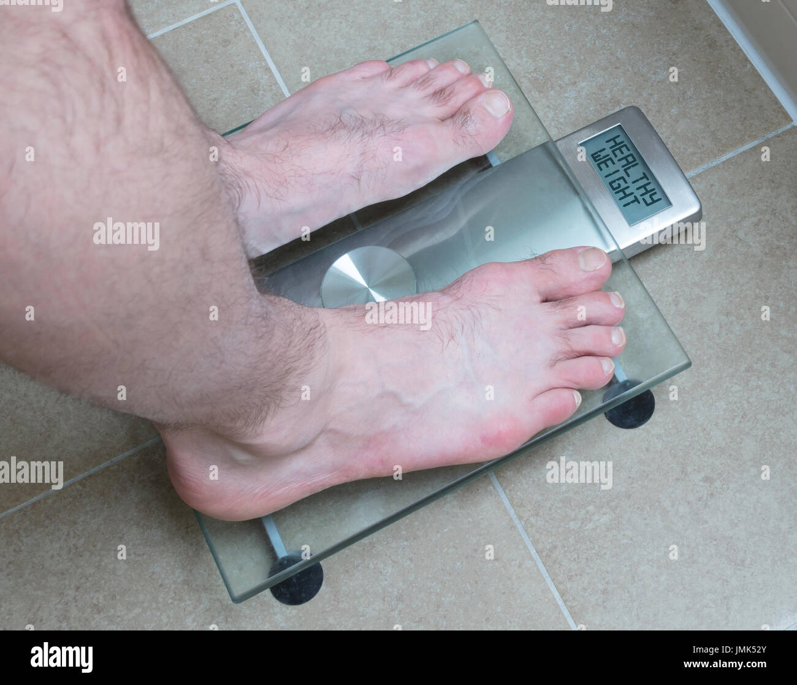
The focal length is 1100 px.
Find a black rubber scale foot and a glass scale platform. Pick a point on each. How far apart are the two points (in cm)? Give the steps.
Black rubber scale foot: pixel (297, 581), depth ≈ 65.2 cm
Glass scale platform: pixel (436, 260), depth ≈ 65.8 cm
Gap in the image plane ≈ 20.8 cm
Depth gap = 65.8 − 65.2 = 0.6 cm
Total distance = √(gap in the image plane² + depth gap²) = √(20.8² + 0.6²) = 20.8 cm
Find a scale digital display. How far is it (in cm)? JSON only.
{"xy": [626, 174], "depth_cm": 67.7}
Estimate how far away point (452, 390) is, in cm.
61.1
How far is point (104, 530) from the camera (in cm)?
66.9
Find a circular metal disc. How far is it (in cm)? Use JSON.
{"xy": [366, 277], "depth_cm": 65.1}
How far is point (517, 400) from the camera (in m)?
0.617
